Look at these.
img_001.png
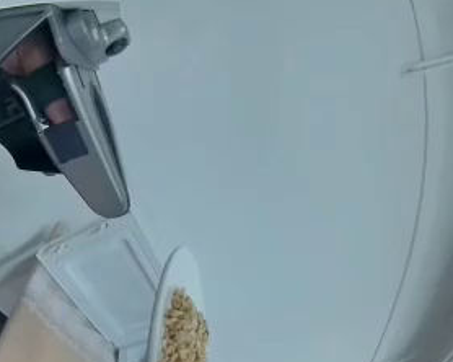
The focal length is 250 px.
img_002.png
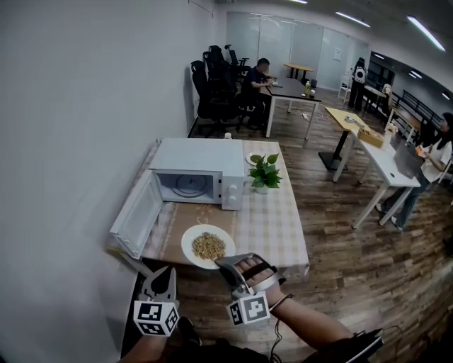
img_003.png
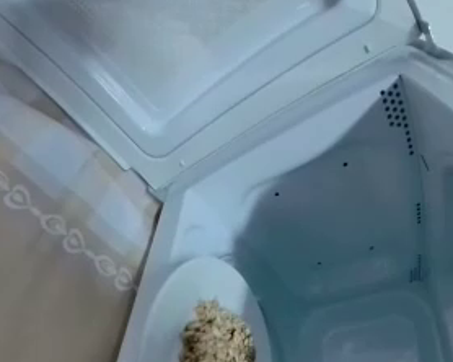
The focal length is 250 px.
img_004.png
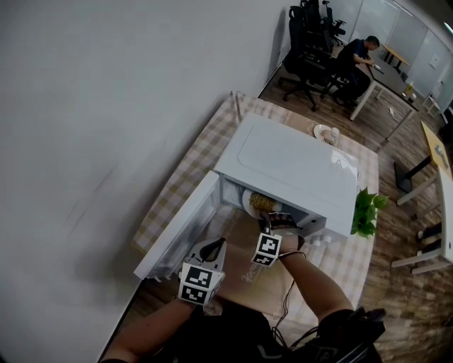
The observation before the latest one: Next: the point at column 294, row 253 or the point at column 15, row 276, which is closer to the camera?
The point at column 15, row 276 is nearer.
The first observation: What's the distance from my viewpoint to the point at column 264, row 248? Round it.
It's roughly 97 cm from the lens.
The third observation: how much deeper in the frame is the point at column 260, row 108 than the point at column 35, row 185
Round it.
The point at column 260, row 108 is 5 cm farther back.
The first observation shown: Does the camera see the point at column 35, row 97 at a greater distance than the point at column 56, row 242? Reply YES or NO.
NO
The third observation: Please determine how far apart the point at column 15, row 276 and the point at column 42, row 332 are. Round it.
Somewhere around 4 cm.
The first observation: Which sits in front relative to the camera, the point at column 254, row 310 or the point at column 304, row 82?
The point at column 304, row 82, it seems.
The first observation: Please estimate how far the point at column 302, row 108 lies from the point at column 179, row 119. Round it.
~40 cm
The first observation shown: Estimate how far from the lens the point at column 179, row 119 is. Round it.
Close to 74 cm.
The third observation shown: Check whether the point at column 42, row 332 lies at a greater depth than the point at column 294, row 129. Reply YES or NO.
NO
